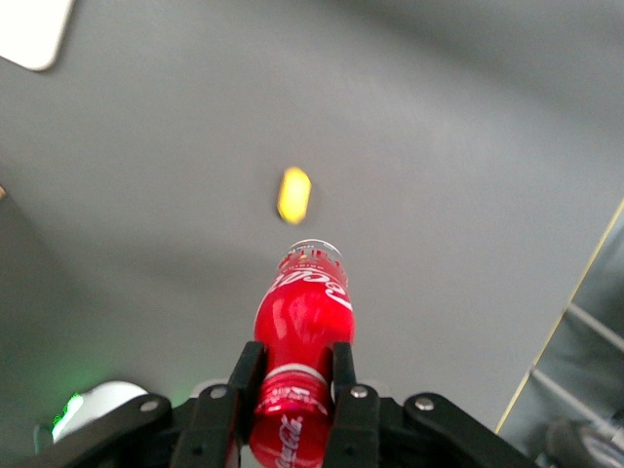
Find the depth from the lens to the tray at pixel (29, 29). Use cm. The tray at pixel (29, 29) sits about 57.2 centimetres away.
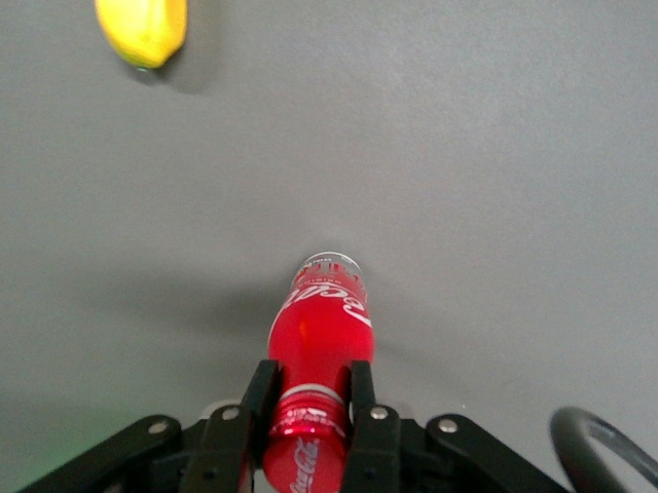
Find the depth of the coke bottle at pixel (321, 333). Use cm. The coke bottle at pixel (321, 333) sits about 15.7 centimetres away.
